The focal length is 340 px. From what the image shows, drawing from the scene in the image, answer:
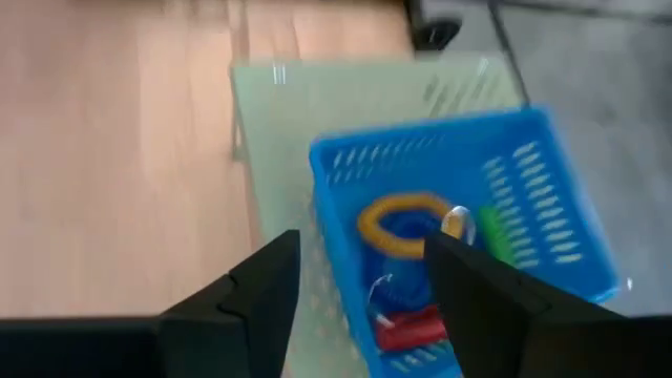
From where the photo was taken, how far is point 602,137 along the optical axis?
1.77 m

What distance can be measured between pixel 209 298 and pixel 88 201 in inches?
12.07

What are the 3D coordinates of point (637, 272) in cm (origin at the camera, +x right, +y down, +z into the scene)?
(142.7, 39.9, 159.3)

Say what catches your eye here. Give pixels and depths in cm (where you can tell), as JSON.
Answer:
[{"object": "blue tray", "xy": [525, 189], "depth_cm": 21.7}, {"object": "silvery clip", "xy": [455, 219], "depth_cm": 19.4}, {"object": "orange ring", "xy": [404, 223]}]

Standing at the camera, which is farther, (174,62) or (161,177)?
(174,62)

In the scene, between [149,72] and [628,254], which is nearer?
[149,72]

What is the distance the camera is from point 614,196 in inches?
66.07

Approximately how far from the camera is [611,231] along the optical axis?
161.1 centimetres

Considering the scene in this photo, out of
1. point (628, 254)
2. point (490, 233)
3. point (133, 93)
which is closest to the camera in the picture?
point (490, 233)

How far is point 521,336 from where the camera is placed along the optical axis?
0.06 meters

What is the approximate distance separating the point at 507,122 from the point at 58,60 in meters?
0.40

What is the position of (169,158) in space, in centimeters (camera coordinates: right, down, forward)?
(-16.0, -2.9, 33.1)

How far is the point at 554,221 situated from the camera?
0.21 meters

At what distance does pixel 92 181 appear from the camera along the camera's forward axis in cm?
30.5

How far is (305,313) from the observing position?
0.18 metres

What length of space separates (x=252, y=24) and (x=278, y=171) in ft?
0.91

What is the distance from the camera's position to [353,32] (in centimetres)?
44.1

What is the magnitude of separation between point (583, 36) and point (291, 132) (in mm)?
2445
